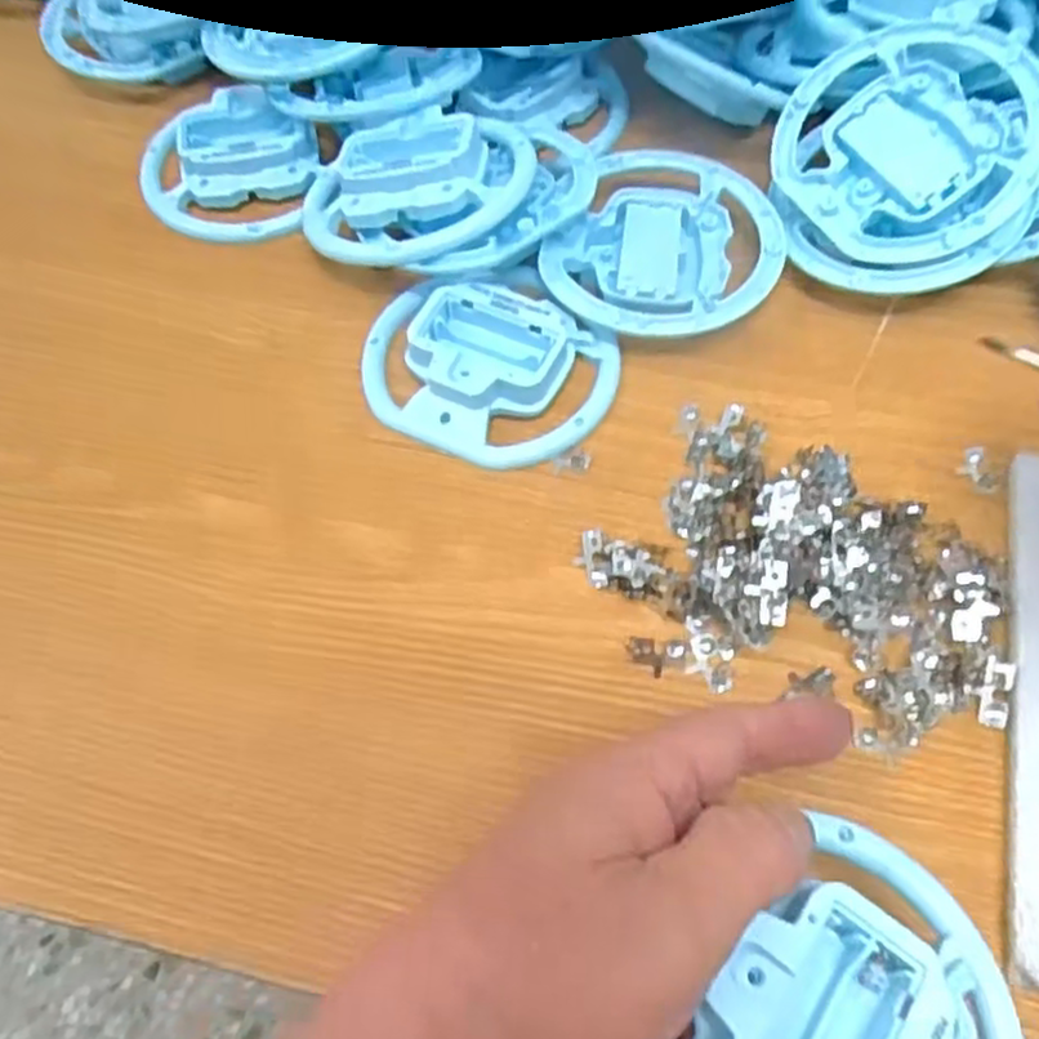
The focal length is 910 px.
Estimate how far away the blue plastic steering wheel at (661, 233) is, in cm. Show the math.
Edges: (537, 252), (785, 252)
Physical size ≈ 10.8 cm
Size in pixels = 785 − 537 = 248 px
Depth = focal length × physical size / size in pixels = 910 × 10.8 / 248 = 39.6 cm
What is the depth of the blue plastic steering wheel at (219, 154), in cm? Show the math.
Edges: (138, 169), (321, 168)
Physical size ≈ 8.7 cm
Size in pixels = √((321 − 138)² + (169 − 168)²) = 183 px
Depth = focal length × physical size / size in pixels = 910 × 8.7 / 183 = 43.3 cm
